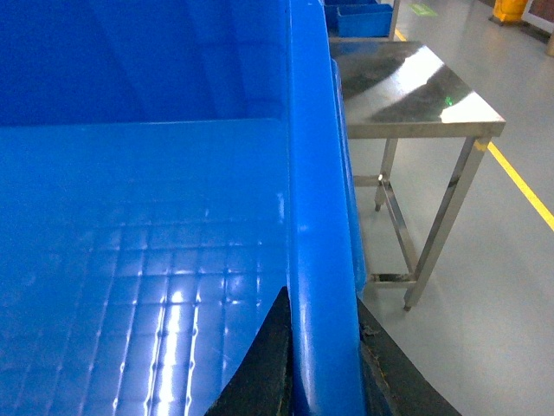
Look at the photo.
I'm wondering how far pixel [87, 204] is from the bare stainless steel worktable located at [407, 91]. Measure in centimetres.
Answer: 84.1 cm
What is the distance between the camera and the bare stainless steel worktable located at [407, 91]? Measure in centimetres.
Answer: 89.9 cm
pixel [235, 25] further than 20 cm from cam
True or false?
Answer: True
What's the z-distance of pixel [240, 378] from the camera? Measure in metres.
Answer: 0.067 m
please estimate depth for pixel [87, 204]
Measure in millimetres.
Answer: 285 mm
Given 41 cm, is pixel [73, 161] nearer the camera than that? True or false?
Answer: True
